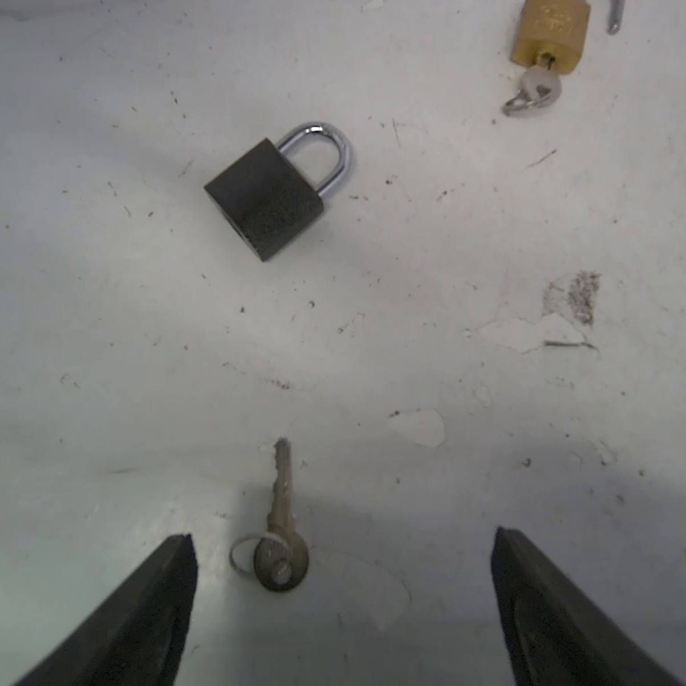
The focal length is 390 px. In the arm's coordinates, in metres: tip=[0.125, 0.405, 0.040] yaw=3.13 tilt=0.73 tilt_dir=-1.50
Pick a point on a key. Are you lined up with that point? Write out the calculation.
Key: at (280, 563)
Spot straight below the gripper: (341, 531)
Offset right in the image ≈ -0.018 m
Offset up in the image ≈ -0.008 m
Image right, in the arm's axes = (cos(yaw), sin(yaw)) = (cos(3.13), sin(3.13)) = (-1.000, 0.012)
Image up, in the arm's axes = (-sin(yaw), cos(yaw)) = (-0.012, -1.000)
Move = offset right · image right + offset up · image up = -0.018 · (-1.000, 0.012) + (-0.008) · (-0.012, -1.000) = (0.018, 0.008) m
Goal = tip + move = (0.125, 0.405) + (0.018, 0.008) = (0.143, 0.413) m
Distance to move = √(0.018² + 0.008²) = 0.01970 m
Lined up (within 0.02 m)? 0.01970 < 0.02, so yes
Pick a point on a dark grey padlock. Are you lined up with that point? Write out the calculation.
Dark grey padlock: at (261, 191)
Spot straight below the gripper: (341, 531)
Offset right in the image ≈ -0.025 m
Offset up in the image ≈ 0.101 m
Image right, in the arm's axes = (cos(yaw), sin(yaw)) = (cos(3.13), sin(3.13)) = (-1.000, 0.012)
Image up, in the arm's axes = (-sin(yaw), cos(yaw)) = (-0.012, -1.000)
Move = offset right · image right + offset up · image up = -0.025 · (-1.000, 0.012) + 0.101 · (-0.012, -1.000) = (0.024, -0.101) m
Goal = tip + move = (0.125, 0.405) + (0.024, -0.101) = (0.149, 0.304) m
Distance to move = √(0.024² + (-0.101)²) = 0.104 m
Lined up (within 0.02 m)? 0.104 ≥ 0.02, so no
